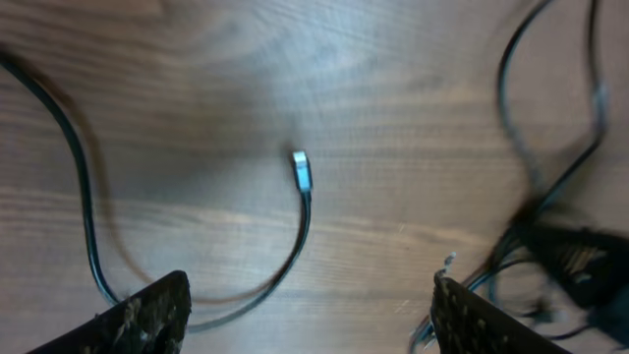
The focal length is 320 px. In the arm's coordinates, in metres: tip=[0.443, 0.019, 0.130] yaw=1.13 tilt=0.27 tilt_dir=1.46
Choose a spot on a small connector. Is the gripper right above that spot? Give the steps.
Small connector: pixel (300, 158)
Spot straight below the gripper: (263, 157)
Error right in the image ≈ 0.025 m
Error up in the image ≈ -0.001 m
Image right, in the arm's axes = (cos(yaw), sin(yaw)) = (cos(1.13), sin(1.13)) = (0.427, 0.904)
Image up, in the arm's axes = (-sin(yaw), cos(yaw)) = (-0.904, 0.427)
Move = error right × image right + error up × image up = 0.025 × (0.427, 0.904) + (-0.001) × (-0.904, 0.427) = (0.012, 0.022) m
New position = tip + move = (0.443, 0.019) + (0.012, 0.022) = (0.455, 0.041) m
Length of the move = √(0.012² + 0.022²) = 0.025 m
Lined up (within 0.02 m)? 0.025 ≥ 0.02, so no
